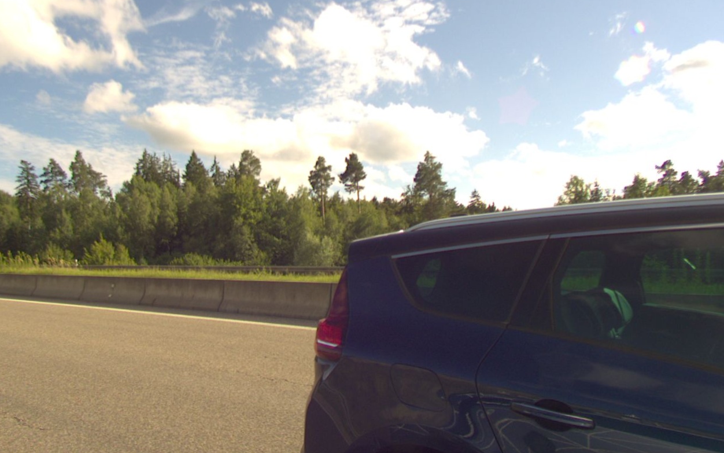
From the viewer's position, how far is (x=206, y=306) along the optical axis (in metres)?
14.8

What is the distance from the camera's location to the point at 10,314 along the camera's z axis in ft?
46.5

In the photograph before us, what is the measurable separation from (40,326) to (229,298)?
14.9 feet

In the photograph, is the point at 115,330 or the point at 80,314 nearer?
the point at 115,330

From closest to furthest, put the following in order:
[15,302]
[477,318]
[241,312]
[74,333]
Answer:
[477,318] → [74,333] → [241,312] → [15,302]

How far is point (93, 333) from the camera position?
10522 mm

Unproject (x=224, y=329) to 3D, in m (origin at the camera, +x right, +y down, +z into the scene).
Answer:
(-2.72, 1.97, 11.08)

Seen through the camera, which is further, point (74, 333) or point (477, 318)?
point (74, 333)

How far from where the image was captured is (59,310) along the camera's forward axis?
15327mm

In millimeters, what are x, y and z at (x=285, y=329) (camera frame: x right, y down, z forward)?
(-1489, 1930, 10999)

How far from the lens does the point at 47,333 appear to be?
34.2 ft

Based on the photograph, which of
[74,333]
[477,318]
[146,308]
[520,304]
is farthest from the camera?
[146,308]

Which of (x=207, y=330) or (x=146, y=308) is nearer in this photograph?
(x=207, y=330)

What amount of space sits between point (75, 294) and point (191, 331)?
10178 millimetres

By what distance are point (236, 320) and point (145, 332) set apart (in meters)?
2.42

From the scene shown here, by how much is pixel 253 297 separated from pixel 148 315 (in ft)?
8.96

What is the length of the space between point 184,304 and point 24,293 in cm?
981

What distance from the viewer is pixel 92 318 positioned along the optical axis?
1312cm

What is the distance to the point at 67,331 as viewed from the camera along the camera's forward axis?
10.7 m

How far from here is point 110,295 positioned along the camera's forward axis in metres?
17.4

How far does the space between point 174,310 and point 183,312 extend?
0.73m

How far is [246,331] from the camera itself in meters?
10.9

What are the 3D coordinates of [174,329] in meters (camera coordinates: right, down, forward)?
(-3.78, 2.00, 11.18)
